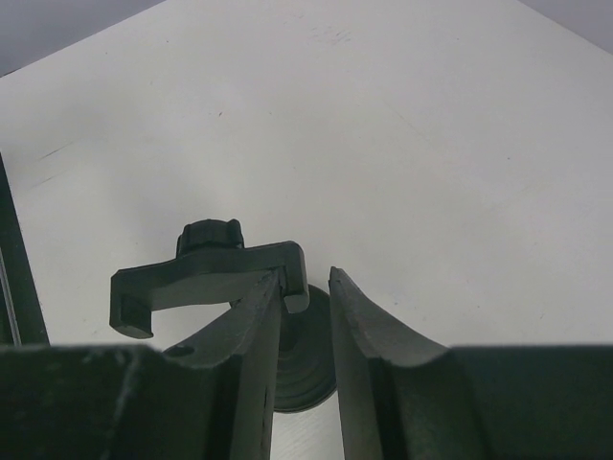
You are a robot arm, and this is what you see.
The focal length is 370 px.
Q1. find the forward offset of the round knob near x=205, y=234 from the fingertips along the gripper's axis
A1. Approx. 1.6 cm.

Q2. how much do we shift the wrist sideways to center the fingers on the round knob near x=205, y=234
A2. Left: 4.0 cm.

